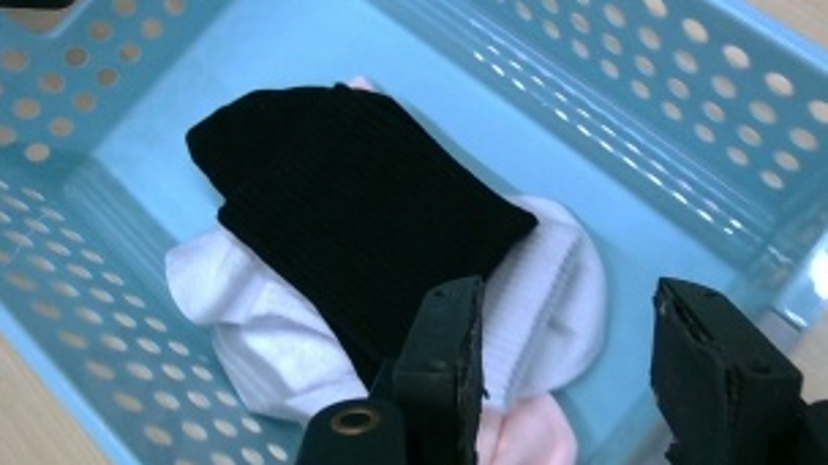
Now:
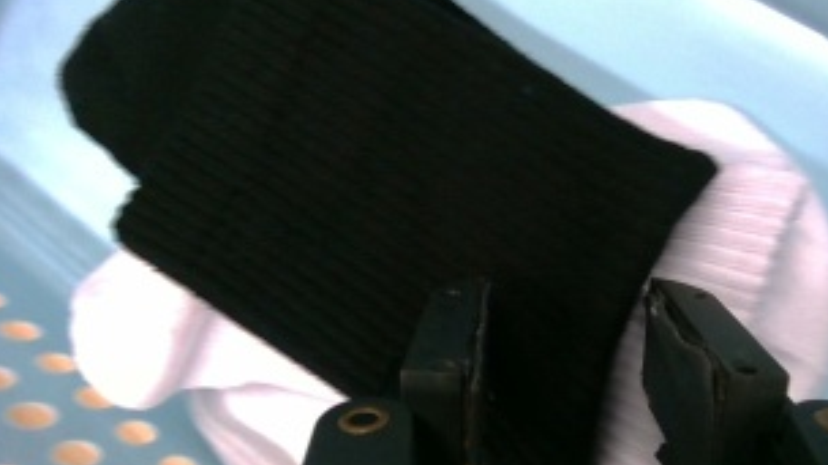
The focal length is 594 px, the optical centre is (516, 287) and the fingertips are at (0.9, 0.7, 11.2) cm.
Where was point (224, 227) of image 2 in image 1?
[281, 219]
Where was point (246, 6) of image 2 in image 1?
[317, 114]
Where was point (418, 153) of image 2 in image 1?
[390, 198]
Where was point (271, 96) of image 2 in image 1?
[321, 159]
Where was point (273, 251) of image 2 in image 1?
[303, 239]
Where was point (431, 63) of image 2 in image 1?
[403, 154]
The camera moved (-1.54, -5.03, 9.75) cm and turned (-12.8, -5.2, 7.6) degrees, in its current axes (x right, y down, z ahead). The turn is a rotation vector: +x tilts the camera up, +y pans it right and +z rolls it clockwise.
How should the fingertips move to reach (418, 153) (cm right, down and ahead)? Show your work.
Match in image 1: (390, 198)
Lens distortion: small
Corrected for the turn = (390, 198) rotated by (12.8, 5.2, -7.6) degrees = (420, 73)
Shift in y = 73 - 153 = -80 px
Pixels from centre = 73 - 287 = -214 px
Depth = (focal length * move down - pixels from centre * move ahead) / shift = (594 * (-5.03) - (-214) * 9.75) / (-80) = (-2987.82 - (-2086.5)) / (-80) = -901.32 / (-80) = 11.3 cm
Right of the camera = (x - centre x) * depth / focal length = (418 - 516) * 11.3 / 594 = -1.9 cm
Down from the camera = (y - centre y) * depth / focal length = (153 - 287) * 11.3 / 594 = -2.5 cm
Offset = (right, down, depth) - fingertips = (-1.9, -2.5, 11.3) - (0.9, 0.7, 11.2) = (-2.8, -3.2, 0.1) cm
Between the fingers? no
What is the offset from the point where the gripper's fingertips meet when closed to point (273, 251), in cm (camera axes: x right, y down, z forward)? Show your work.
Match in image 1: (303, 239)
Lens distortion: small
Corrected for the turn = (303, 239) rotated by (12.8, 5.2, -7.6) degrees = (342, 130)
Shift in y = 130 - 251 = -121 px
Pixels from centre = 130 - 287 = -157 px
Depth = (focal length * move down - pixels from centre * move ahead) / shift = (594 * (-5.03) - (-157) * 9.75) / (-121) = (-2987.82 - (-1530.75)) / (-121) = -1457.07 / (-121) = 12.0 cm
Right of the camera = (x - centre x) * depth / focal length = (273 - 516) * 12.0 / 594 = -4.9 cm
Down from the camera = (y - centre y) * depth / focal length = (251 - 287) * 12.0 / 594 = -0.7 cm
Offset = (right, down, depth) - fingertips = (-4.9, -0.7, 12.0) - (0.9, 0.7, 11.2) = (-5.8, -1.4, 0.8) cm
Between the fingers? no
